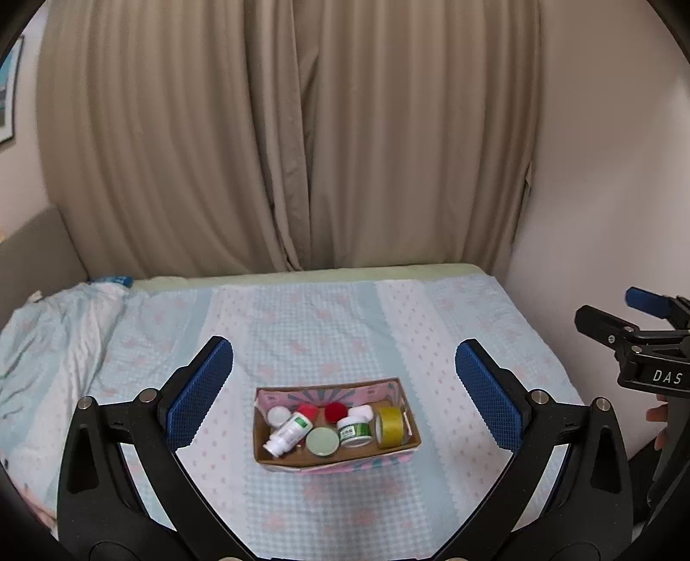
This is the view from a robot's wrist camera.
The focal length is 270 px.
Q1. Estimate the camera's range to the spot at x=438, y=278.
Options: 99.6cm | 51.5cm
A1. 99.6cm

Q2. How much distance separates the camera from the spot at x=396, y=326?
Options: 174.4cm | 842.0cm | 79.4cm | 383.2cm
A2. 79.4cm

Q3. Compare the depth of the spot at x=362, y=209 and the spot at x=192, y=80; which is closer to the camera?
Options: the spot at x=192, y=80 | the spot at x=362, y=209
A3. the spot at x=192, y=80

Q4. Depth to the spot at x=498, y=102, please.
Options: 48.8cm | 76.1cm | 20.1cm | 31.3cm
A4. 76.1cm

